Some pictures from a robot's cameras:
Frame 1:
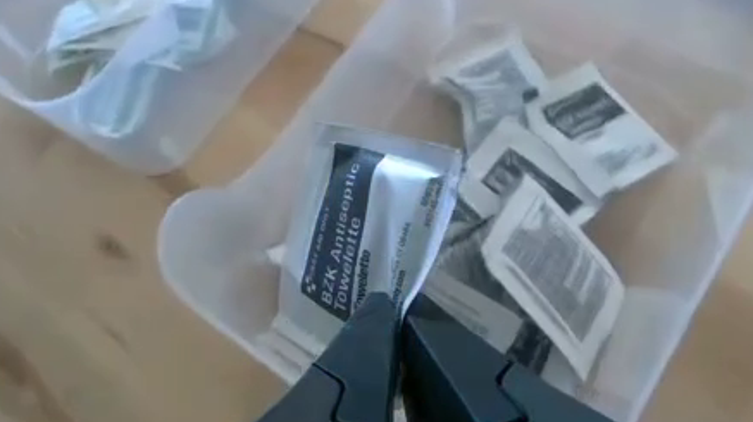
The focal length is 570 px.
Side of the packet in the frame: right.
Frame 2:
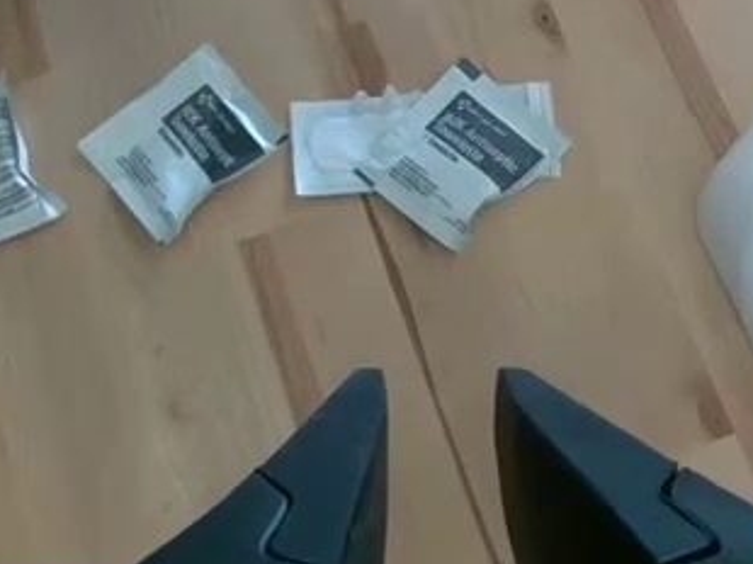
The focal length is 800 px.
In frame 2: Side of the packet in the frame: left.
